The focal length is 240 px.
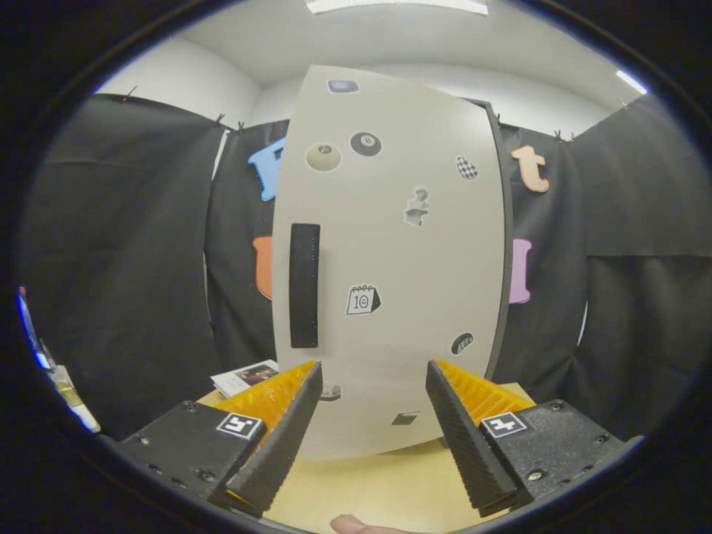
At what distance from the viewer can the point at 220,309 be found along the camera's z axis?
3.415 feet

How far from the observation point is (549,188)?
28.55 inches

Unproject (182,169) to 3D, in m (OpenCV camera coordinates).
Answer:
(-0.782, -0.500, 0.759)

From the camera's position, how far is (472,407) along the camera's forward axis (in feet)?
0.269

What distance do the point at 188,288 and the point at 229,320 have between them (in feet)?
0.901

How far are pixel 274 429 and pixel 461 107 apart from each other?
19.40 inches

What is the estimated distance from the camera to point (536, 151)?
722 mm

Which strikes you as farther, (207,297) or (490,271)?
(207,297)

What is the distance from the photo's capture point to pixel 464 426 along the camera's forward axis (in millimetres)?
68

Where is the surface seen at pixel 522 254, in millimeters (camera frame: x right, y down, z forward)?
(663, -60, 786)

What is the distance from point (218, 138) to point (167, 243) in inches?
25.57

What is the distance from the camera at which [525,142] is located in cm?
73.5

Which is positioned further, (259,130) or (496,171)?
(259,130)

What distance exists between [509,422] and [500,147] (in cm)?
45.0

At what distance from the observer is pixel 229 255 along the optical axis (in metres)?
0.995

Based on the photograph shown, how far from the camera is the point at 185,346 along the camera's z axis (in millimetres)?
853

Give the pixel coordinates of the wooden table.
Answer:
(368, 489)

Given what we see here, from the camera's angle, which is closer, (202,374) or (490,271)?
(490,271)
